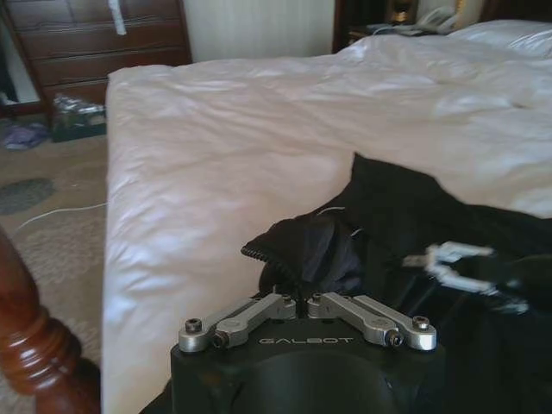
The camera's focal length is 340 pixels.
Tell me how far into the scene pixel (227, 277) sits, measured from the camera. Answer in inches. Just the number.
17.0

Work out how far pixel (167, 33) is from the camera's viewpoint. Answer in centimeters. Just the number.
258.3

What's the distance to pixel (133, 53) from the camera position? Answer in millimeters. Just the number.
2559

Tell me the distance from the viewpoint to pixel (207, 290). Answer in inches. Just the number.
16.3

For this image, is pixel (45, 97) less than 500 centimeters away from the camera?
yes

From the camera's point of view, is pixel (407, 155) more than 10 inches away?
yes

